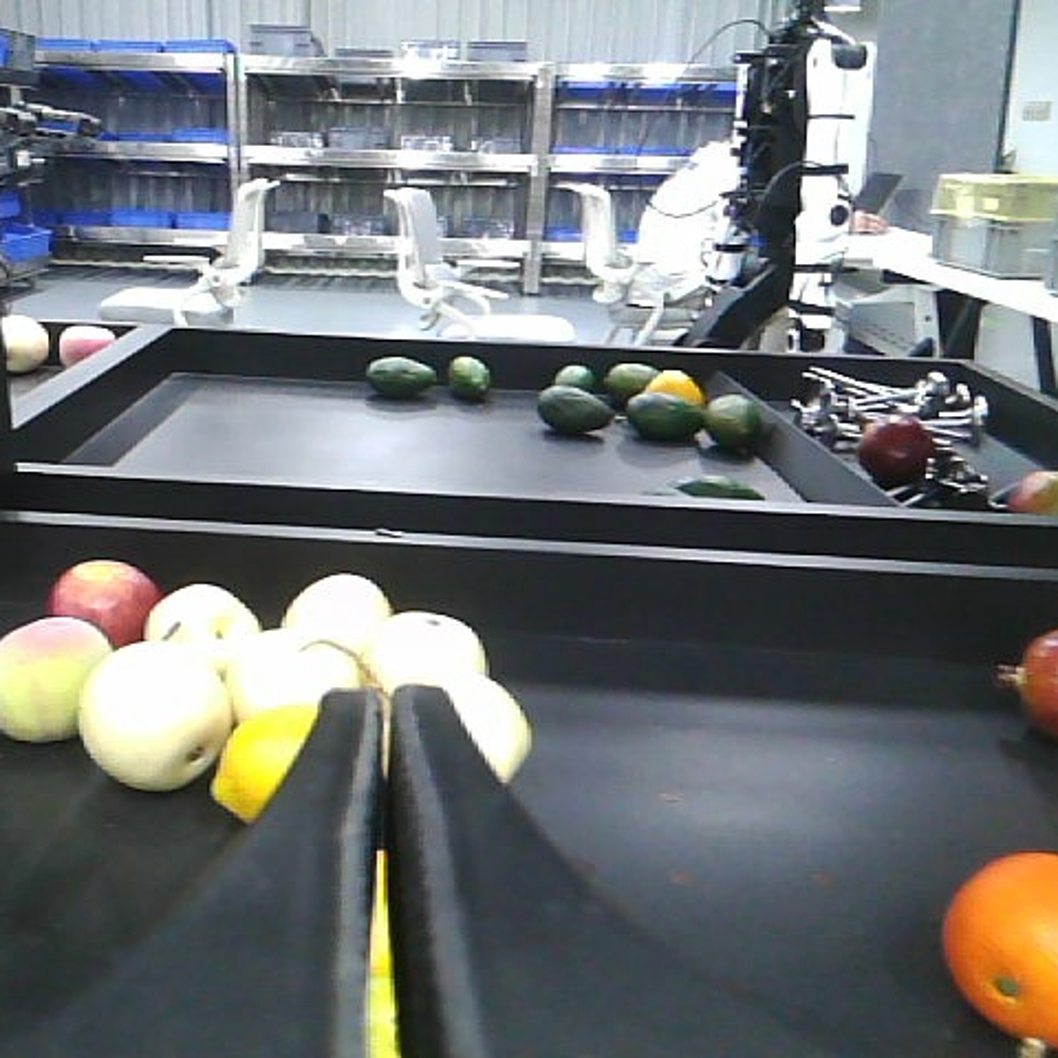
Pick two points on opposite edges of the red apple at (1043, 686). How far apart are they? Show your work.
Physical size ≈ 6.2 cm
Edge pixels: (1043, 635), (1043, 732)
Apparent size = 732 - 635 = 97 px
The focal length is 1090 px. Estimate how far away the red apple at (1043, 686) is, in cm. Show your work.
Depth = focal length * physical size / apparent size = 1090 * 6.2 / 97 = 69.7 cm
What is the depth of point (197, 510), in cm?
94.5
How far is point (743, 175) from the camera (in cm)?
250.8
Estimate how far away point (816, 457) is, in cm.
116.6
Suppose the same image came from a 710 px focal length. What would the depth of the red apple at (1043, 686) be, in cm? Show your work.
Depth = focal length * physical size / apparent size = 710 * 6.2 / 97 = 45.4 cm
